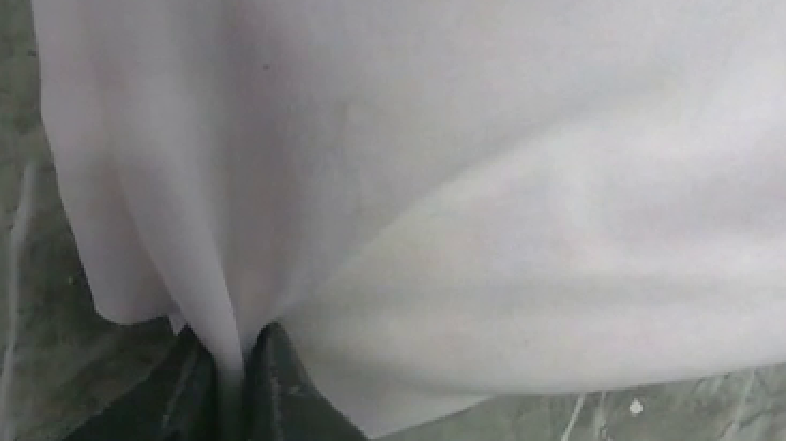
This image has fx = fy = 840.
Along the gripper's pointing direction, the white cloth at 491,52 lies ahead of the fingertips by 4.1 cm.
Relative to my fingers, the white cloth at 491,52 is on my right.
